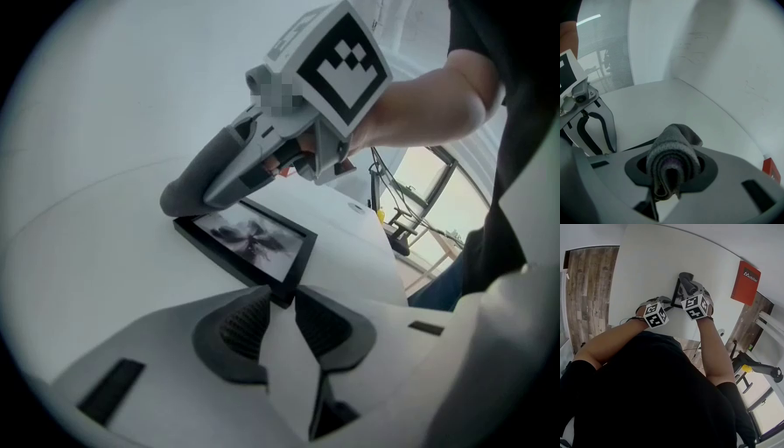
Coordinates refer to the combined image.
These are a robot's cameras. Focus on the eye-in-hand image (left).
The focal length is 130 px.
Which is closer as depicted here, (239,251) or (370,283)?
(239,251)

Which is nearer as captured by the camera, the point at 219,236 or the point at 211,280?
the point at 211,280

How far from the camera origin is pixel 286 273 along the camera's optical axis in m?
0.133

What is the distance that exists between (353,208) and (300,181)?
190mm

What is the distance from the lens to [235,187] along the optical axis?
12.3 cm

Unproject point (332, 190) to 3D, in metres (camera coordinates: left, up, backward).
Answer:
(-0.187, 0.121, -0.457)

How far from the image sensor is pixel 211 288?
10.4 cm

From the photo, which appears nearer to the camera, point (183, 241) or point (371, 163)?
point (183, 241)

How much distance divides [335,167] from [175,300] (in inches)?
8.44

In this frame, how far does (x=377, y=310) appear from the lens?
0.126m

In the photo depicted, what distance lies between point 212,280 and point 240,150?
0.127 meters

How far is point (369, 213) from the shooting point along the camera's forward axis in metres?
0.389

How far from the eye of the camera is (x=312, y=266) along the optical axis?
0.157 metres

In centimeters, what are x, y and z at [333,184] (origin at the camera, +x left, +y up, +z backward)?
(-63.0, 47.7, -150.3)

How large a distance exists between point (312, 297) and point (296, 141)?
120mm

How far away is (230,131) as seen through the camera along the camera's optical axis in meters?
0.114

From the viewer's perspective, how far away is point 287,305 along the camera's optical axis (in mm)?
105
